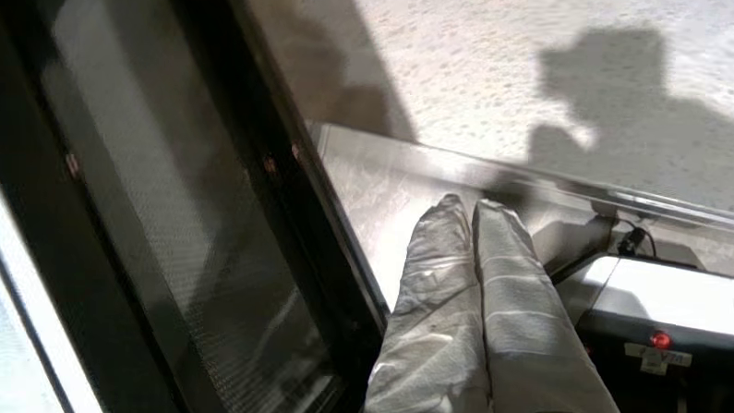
| measured distance the surface at 329,33 to the surface at 381,41 | 3 cm |
| depth to the surface at 483,163 | 38 cm |
| distance camera to the surface at 329,33 | 39 cm |
| nearer item, the surface at 704,347 vs the surface at 603,153 | the surface at 603,153 |
| lens-to-surface at 611,8 distance | 37 cm |
| range to the surface at 407,104 | 38 cm |
